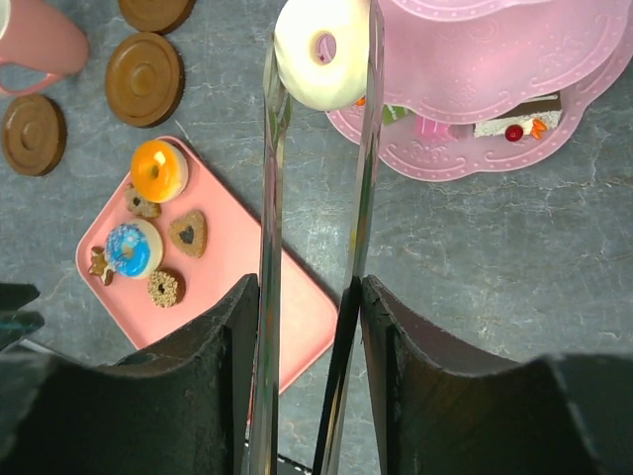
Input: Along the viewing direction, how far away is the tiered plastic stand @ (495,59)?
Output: 24.6 cm.
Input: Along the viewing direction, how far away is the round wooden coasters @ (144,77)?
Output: 45.6 cm.
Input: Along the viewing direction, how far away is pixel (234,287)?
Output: 13.3 cm.
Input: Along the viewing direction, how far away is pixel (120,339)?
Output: 48.9 cm.
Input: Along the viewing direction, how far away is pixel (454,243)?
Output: 36.0 cm.
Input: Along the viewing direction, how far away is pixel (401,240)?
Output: 37.5 cm.
